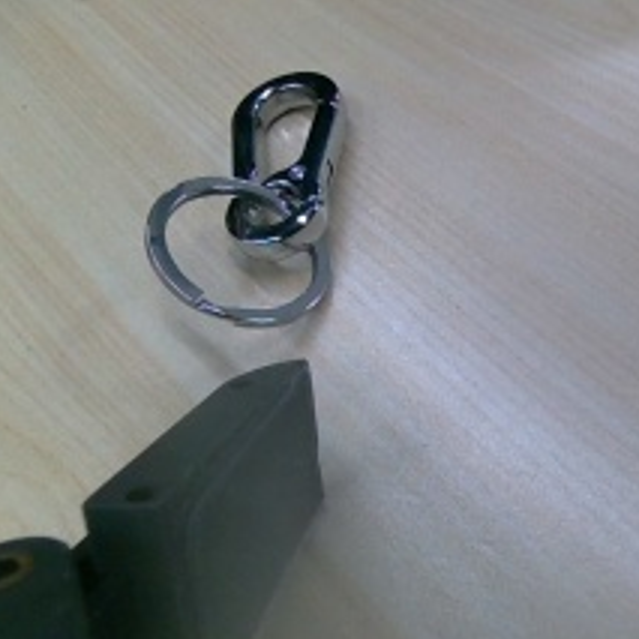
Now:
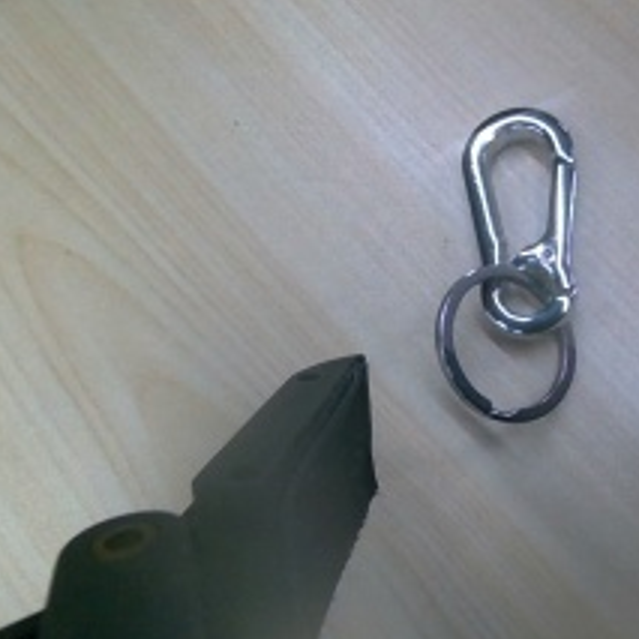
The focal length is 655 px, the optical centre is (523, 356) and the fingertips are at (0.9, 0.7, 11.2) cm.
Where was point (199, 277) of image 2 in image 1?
out of view
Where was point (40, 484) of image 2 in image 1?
out of view
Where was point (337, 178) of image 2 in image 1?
[114, 145]
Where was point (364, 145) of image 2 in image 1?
[147, 119]
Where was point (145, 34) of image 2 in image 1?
out of view
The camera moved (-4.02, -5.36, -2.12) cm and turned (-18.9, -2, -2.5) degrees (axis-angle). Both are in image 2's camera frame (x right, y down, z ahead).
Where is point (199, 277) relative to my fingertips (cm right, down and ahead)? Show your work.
Same point in image 1: out of view, so can't triangulate
Depth by eye ~ 13.7 cm
Right of the camera = (x - centre x) * depth / focal length = (199 - 523) * 13.7 / 655 = -6.8 cm
Down from the camera = (y - centre y) * depth / focal length = (277 - 356) * 13.7 / 655 = -1.7 cm
Offset = (right, down, depth) - fingertips = (-6.8, -1.7, 13.7) - (0.9, 0.7, 11.2) = (-7.7, -2.4, 2.5) cm
Between the fingers? no
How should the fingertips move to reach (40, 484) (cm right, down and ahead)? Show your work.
Same point in image 1: out of view, so can't triangulate
Depth by eye ~ 13.0 cm
Right of the camera = (x - centre x) * depth / focal length = (40 - 523) * 13.0 / 655 = -9.6 cm
Down from the camera = (y - centre y) * depth / focal length = (484 - 356) * 13.0 / 655 = 2.5 cm
Offset = (right, down, depth) - fingertips = (-9.6, 2.5, 13.0) - (0.9, 0.7, 11.2) = (-10.5, 1.8, 1.8) cm
Between the fingers? no
